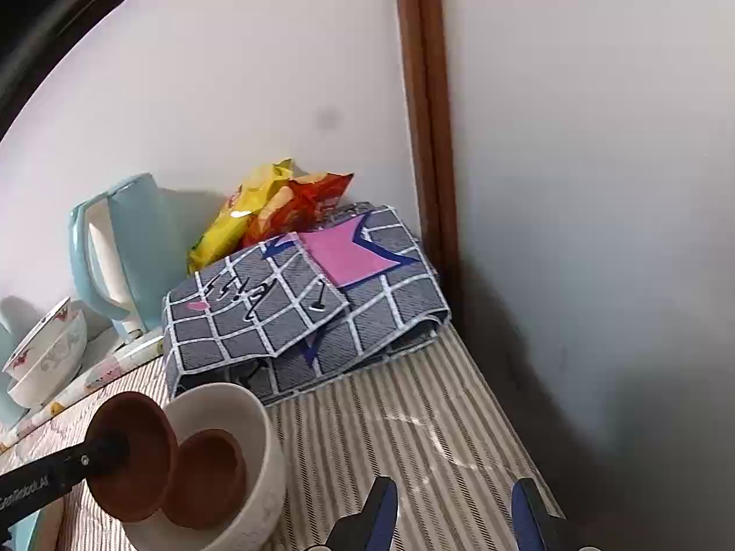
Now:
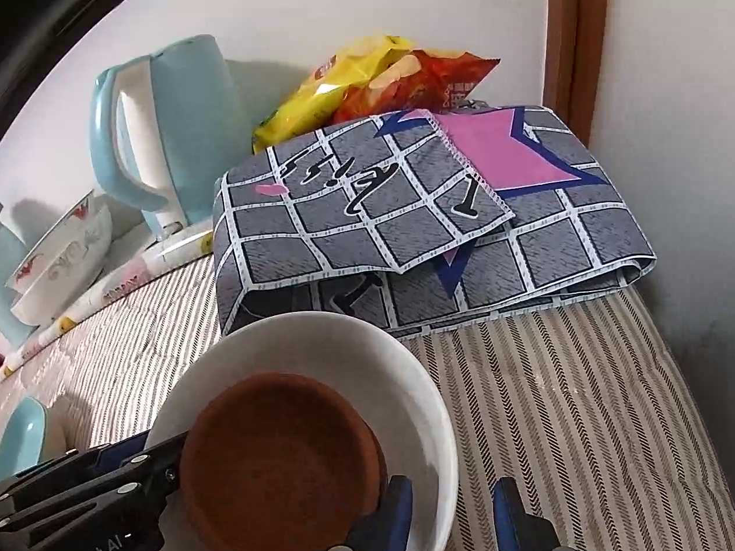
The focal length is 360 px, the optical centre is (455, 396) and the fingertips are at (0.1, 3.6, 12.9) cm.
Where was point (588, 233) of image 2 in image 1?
[396, 304]
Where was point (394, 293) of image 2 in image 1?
[275, 371]
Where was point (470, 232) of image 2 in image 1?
[318, 322]
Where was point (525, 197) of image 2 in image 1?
[360, 287]
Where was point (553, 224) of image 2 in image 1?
[375, 303]
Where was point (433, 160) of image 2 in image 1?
[298, 272]
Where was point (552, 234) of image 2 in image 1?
[374, 311]
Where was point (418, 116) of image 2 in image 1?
[288, 239]
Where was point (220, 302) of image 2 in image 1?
[168, 388]
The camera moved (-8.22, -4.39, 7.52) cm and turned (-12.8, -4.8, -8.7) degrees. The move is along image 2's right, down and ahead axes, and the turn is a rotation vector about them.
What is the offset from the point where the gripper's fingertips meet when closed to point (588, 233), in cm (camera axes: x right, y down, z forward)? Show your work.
Match in image 1: (396, 304)
Lens distortion: too large to triangulate
Depth ≈ 17.7 cm
Right of the camera ≈ 7.5 cm
Down from the camera ≈ -9.2 cm
From the fingertips = (right, down, depth) − fingertips = (7.5, -9.2, 17.7) − (0.1, 3.6, 12.9) = (7.4, -12.8, 4.8) cm
Would the fingertips close on that exact spot? no
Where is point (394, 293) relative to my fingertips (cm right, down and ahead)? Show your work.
Match in image 1: (275, 371)
Lens distortion: too large to triangulate
Depth ≈ 19.3 cm
Right of the camera ≈ -3.4 cm
Down from the camera ≈ -5.7 cm
From the fingertips = (right, down, depth) − fingertips = (-3.4, -5.7, 19.3) − (0.1, 3.6, 12.9) = (-3.5, -9.3, 6.4) cm
Would the fingertips close on that exact spot? no
